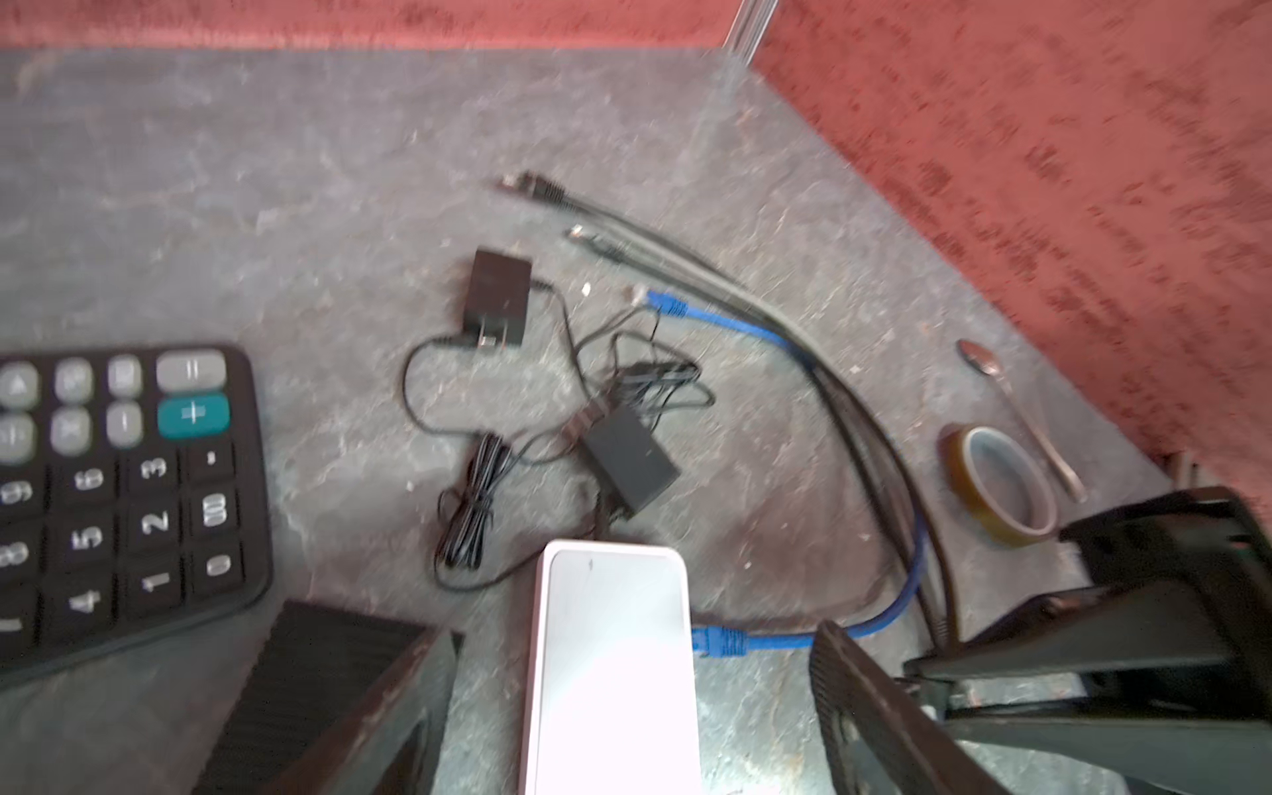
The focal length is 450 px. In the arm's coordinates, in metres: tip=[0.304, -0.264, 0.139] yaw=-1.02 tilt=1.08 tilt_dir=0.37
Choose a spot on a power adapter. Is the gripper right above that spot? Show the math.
Power adapter: pixel (497, 302)
Spot straight below the gripper: (543, 683)
Offset right in the picture ~ -0.045 m
Offset up in the picture ~ 0.177 m
Picture right, in the arm's axes = (cos(yaw), sin(yaw)) = (cos(-1.02), sin(-1.02)) = (0.523, -0.852)
Picture up, in the arm's axes = (-sin(yaw), cos(yaw)) = (0.852, 0.523)
Move = offset right * picture right + offset up * picture up = -0.045 * (0.523, -0.852) + 0.177 * (0.852, 0.523) = (0.127, 0.131) m
Goal = tip + move = (0.304, -0.264) + (0.127, 0.131) = (0.431, -0.133) m
Distance to move = sqrt(0.127**2 + 0.131**2) = 0.182 m
Lined up (within 0.02 m)? 0.182 >= 0.02, so no
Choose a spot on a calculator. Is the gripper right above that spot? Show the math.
Calculator: pixel (134, 506)
Spot straight below the gripper: (543, 683)
Offset right in the picture ~ -0.159 m
Offset up in the picture ~ 0.053 m
Picture right, in the arm's axes = (cos(yaw), sin(yaw)) = (cos(-1.02), sin(-1.02)) = (0.523, -0.852)
Picture up, in the arm's axes = (-sin(yaw), cos(yaw)) = (0.852, 0.523)
Move = offset right * picture right + offset up * picture up = -0.159 * (0.523, -0.852) + 0.053 * (0.852, 0.523) = (-0.038, 0.163) m
Goal = tip + move = (0.304, -0.264) + (-0.038, 0.163) = (0.266, -0.101) m
Distance to move = sqrt((-0.038)**2 + 0.163**2) = 0.167 m
Lined up (within 0.02 m)? 0.167 >= 0.02, so no
